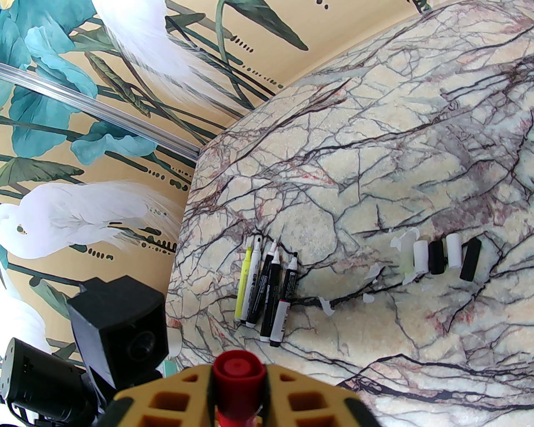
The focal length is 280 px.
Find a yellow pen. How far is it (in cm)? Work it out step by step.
Pixel: (245, 266)
Edge pixels: (236, 321), (249, 247)
Size in pixels = sqrt((249 - 236)^2 + (321 - 247)^2) = 75 px
Real size: about 12.2 cm
Depth = focal length * real size / size in pixels = 280 * 12.2 / 75 = 45.5 cm
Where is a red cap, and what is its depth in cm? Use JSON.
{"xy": [240, 374], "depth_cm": 8.1}
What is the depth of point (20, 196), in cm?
56.5
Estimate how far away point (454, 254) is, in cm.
19.6
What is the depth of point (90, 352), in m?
0.106
